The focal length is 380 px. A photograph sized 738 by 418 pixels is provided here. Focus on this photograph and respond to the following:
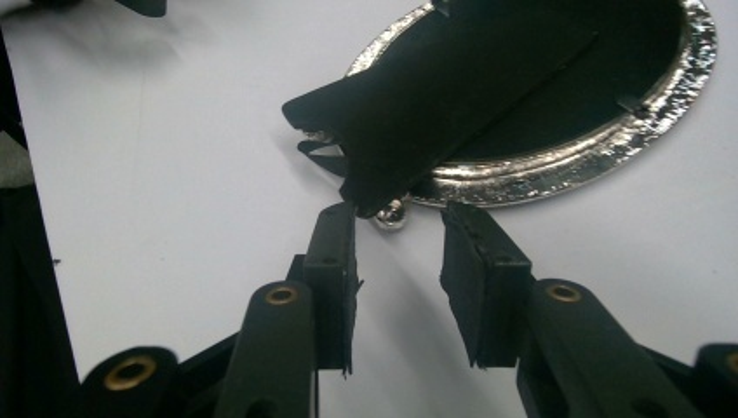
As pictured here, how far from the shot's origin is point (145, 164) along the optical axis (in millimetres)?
179

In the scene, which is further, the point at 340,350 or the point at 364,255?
the point at 364,255

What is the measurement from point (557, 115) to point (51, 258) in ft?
0.735

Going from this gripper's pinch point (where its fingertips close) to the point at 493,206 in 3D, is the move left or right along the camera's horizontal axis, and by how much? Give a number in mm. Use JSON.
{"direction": "right", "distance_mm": 36}

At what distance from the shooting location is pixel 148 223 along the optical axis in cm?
16.0

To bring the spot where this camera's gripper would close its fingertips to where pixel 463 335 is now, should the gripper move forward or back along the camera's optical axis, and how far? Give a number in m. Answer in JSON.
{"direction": "back", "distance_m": 0.030}

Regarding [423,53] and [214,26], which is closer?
[423,53]

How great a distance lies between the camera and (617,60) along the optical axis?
15.4 centimetres

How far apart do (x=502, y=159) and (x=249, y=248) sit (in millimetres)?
101

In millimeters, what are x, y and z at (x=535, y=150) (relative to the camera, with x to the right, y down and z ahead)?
(61, -21, 138)

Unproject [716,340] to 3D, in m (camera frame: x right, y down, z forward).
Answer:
(0.099, 0.038, 0.107)

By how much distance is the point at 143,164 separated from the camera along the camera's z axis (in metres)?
0.179

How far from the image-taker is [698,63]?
149mm

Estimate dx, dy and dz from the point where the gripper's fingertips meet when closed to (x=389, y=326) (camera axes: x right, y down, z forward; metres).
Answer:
(-0.002, 0.032, 0.010)

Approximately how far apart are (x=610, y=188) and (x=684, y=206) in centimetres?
2.3

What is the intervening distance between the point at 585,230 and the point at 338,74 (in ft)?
0.433

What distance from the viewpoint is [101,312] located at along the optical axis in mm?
141

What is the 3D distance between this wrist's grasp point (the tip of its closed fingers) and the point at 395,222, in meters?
0.024

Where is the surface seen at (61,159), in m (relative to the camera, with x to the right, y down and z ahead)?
(-0.156, -0.025, 0.190)

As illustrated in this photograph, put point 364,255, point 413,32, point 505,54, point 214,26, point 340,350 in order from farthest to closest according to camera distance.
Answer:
point 214,26, point 413,32, point 505,54, point 364,255, point 340,350

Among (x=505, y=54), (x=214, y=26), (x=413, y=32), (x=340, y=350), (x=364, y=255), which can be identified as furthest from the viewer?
(x=214, y=26)

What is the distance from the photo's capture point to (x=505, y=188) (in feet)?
0.449

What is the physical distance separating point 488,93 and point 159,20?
0.730 feet

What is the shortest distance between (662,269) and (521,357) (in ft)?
0.263

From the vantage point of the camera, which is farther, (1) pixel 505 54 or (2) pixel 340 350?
(1) pixel 505 54

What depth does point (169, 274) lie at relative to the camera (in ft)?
0.477

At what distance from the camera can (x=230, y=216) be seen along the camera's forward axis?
155mm
